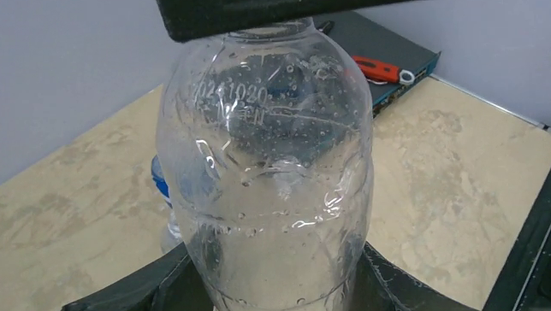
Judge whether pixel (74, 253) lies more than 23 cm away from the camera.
yes
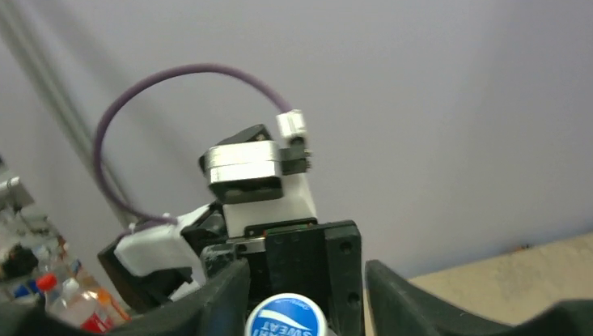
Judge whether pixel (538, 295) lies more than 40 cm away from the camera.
yes
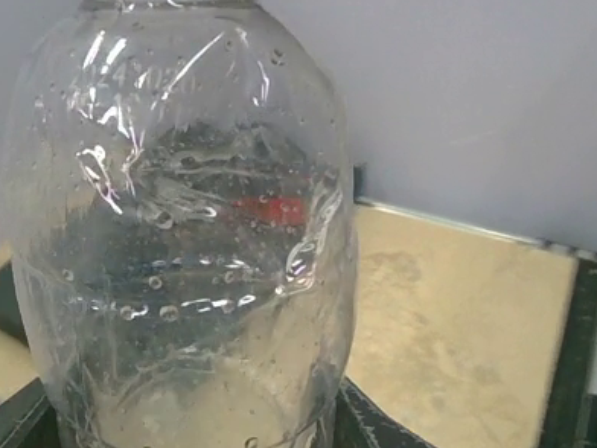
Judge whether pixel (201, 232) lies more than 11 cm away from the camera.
no
